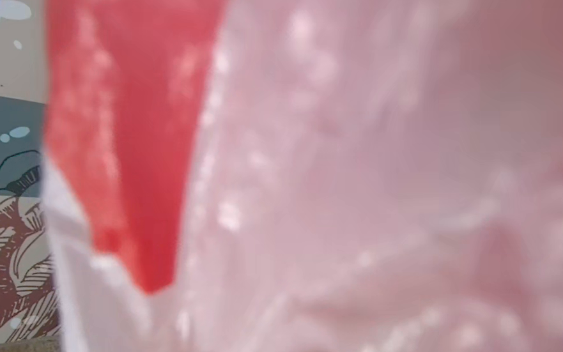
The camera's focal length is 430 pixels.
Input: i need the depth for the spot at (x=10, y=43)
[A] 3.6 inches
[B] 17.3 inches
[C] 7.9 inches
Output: B
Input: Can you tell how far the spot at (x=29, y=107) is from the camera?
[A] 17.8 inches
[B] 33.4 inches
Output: A
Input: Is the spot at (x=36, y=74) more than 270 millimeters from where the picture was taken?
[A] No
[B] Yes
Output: B
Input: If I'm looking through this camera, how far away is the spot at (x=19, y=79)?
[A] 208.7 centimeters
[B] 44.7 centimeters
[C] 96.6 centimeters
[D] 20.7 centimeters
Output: B
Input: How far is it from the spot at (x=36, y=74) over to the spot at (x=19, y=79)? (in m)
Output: 0.015 meters
